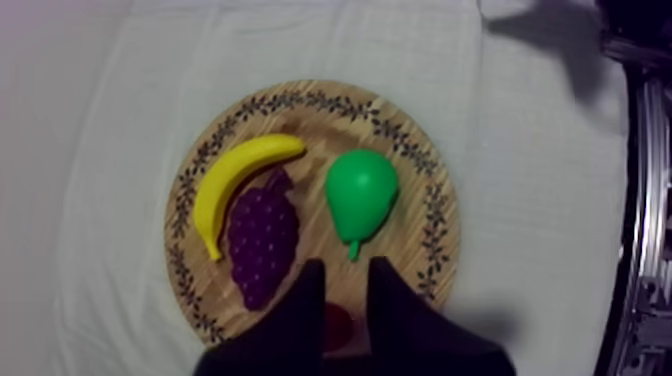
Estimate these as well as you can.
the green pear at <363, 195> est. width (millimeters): 65
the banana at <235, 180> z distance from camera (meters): 0.40
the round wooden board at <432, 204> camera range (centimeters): 36
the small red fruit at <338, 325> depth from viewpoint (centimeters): 34
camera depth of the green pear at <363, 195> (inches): 13
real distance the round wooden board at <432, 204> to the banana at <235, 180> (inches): 8
